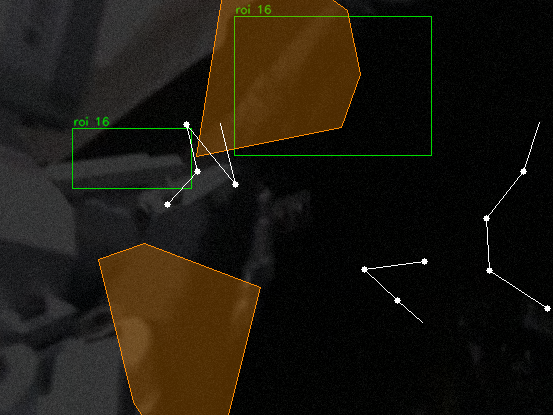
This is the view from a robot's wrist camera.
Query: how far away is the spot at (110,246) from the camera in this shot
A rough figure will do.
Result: 16cm.
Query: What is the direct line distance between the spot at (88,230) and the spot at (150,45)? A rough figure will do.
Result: 43cm.
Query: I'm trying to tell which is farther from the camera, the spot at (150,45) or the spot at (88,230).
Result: The spot at (150,45).
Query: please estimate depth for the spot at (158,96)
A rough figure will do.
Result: 62cm.
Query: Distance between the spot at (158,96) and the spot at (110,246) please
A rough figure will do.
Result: 47cm.
